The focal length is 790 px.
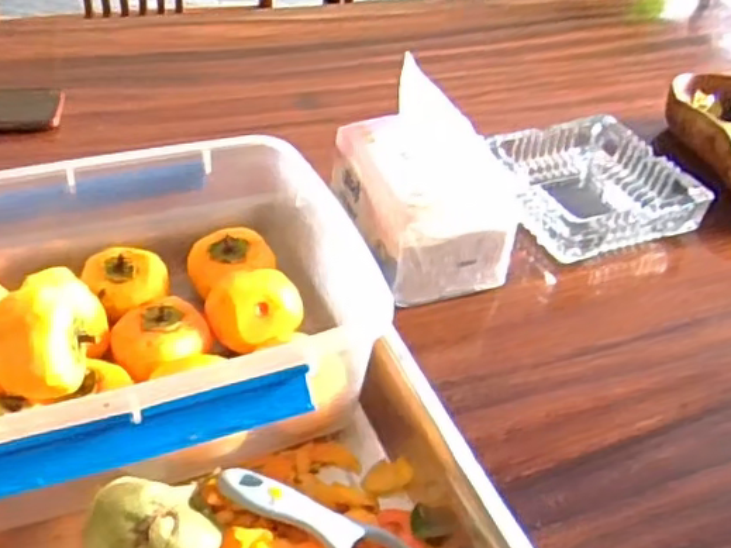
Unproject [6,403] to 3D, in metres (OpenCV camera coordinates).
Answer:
(-0.189, 0.068, 0.405)

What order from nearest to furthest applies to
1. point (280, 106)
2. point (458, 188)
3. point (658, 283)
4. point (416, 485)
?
point (416, 485) < point (458, 188) < point (658, 283) < point (280, 106)

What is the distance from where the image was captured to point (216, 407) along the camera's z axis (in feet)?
1.34

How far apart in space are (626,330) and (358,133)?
0.849ft

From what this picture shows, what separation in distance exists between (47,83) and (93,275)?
38.4 centimetres

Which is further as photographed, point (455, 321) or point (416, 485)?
point (455, 321)

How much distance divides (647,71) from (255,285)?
65.5 cm

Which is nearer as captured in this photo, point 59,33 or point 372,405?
point 372,405

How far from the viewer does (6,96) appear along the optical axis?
31.28 inches

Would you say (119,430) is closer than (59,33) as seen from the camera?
Yes

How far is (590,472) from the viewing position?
0.49 meters

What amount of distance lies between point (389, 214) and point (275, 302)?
0.12 m

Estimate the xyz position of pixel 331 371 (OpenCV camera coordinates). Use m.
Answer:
(-0.021, 0.060, 0.487)

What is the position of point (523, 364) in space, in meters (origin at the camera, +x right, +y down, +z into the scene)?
(0.114, 0.065, 0.579)

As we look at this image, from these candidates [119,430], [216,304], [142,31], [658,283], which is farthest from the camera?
[142,31]

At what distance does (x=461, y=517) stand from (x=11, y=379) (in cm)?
25.3

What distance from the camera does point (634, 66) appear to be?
0.98m

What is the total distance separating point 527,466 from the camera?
1.624 feet

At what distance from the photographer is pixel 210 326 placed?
520 mm

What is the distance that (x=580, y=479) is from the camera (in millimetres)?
487

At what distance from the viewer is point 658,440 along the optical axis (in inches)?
20.61

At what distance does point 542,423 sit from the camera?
1.732ft

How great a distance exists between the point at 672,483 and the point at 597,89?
0.60m
